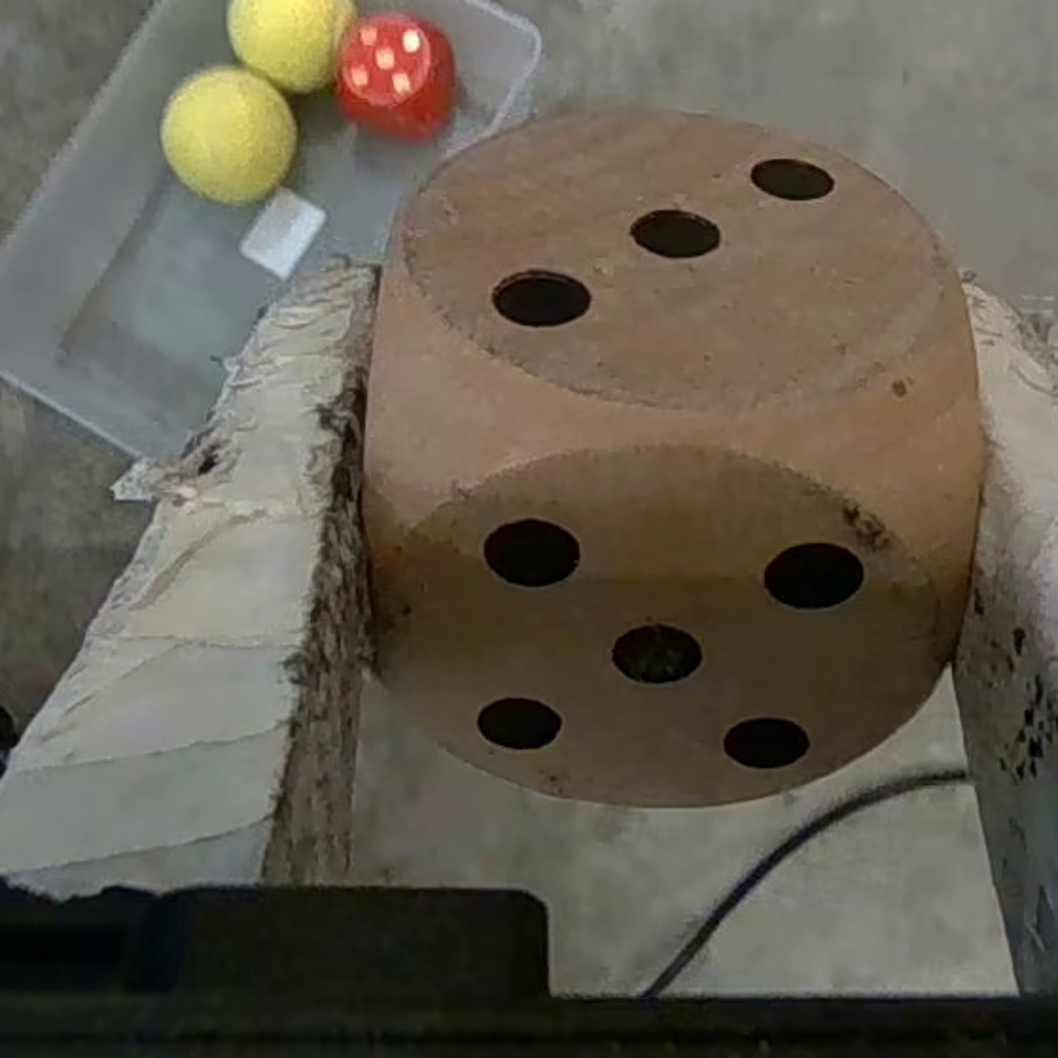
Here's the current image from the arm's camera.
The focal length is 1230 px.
**Question:** Would the centre of the photo get closer to the tennis ball if the tennis ball were nudged slightly leftward?
**Answer:** No.

**Question:** Which side of the image centre is crowded by the tennis ball, right or left?
**Answer:** Left.

